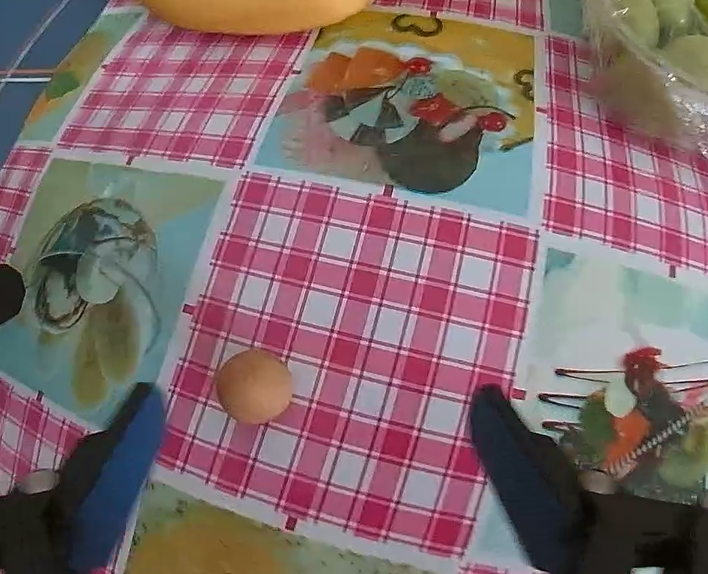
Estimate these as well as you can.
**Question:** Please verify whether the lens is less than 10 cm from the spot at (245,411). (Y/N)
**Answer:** N

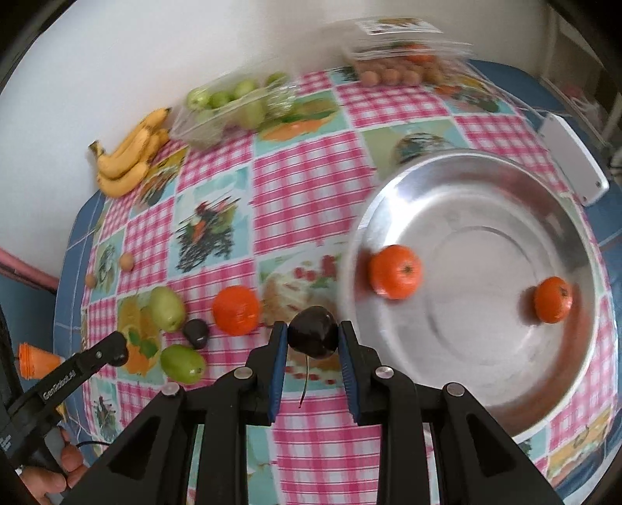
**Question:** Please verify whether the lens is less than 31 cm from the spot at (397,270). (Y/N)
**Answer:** Y

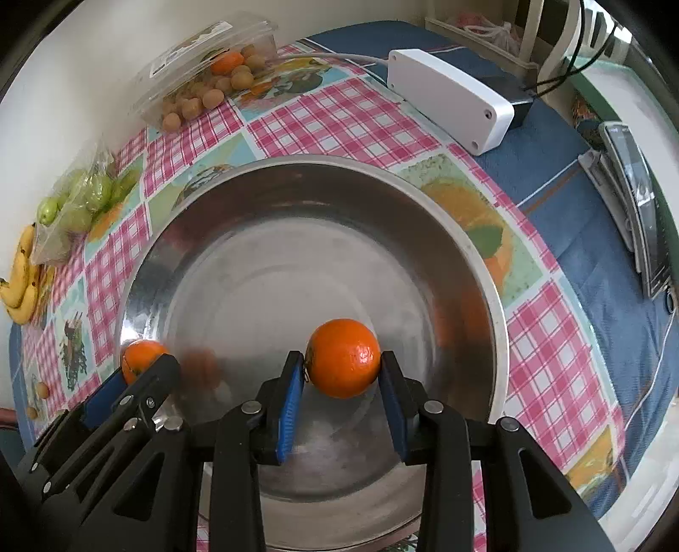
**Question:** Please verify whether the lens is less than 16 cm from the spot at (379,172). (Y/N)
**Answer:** Y

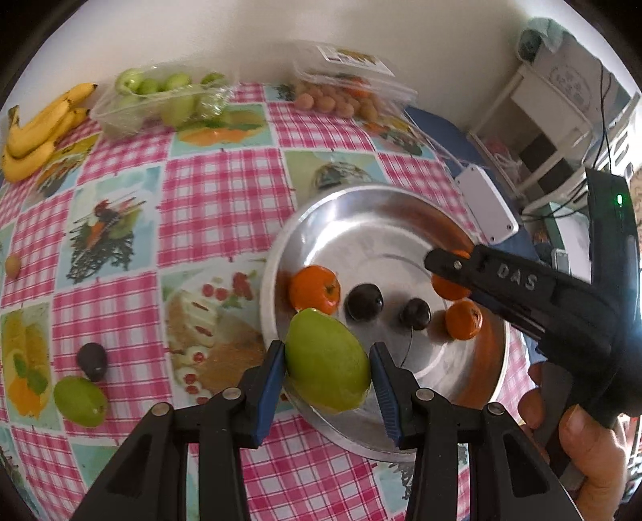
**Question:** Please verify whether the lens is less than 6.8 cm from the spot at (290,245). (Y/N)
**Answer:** N

